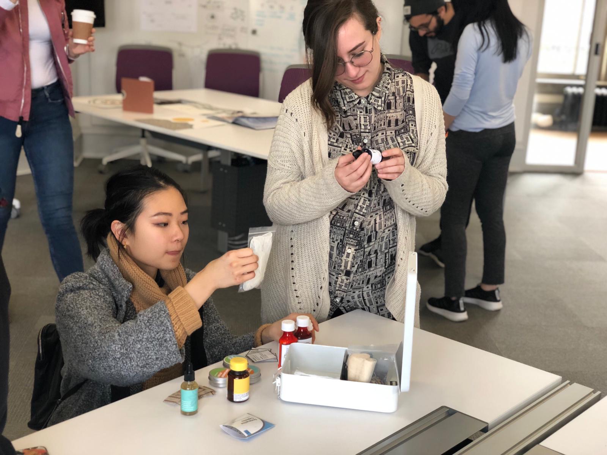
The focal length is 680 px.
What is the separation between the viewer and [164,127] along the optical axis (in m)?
3.73

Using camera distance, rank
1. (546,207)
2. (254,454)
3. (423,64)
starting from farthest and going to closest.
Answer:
(546,207) → (423,64) → (254,454)

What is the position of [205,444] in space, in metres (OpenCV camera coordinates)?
(-0.17, 0.38, 1.19)

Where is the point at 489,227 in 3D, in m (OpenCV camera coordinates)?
(0.92, 0.00, 3.39)

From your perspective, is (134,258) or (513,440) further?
(134,258)

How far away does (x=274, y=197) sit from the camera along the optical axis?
175 cm

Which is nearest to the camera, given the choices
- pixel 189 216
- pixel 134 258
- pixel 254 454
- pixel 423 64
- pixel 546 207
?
pixel 254 454

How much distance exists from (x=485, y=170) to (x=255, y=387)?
2209mm

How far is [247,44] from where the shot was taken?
6.19 metres

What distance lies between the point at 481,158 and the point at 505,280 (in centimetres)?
102

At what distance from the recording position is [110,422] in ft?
4.04

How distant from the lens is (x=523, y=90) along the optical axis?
6254 mm

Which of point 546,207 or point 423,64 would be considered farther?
point 546,207

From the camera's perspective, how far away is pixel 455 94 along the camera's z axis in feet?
10.2

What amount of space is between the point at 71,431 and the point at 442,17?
8.79 ft

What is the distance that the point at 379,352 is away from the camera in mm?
1438

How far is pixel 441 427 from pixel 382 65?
0.99m

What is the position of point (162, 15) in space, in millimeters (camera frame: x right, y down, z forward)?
(-1244, -1879, 6031)

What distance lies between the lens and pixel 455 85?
3.08 m

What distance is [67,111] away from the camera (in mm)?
2738

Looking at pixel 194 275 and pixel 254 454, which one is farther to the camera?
pixel 194 275

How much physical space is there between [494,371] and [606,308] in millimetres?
2405

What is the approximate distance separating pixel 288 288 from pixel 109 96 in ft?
10.4
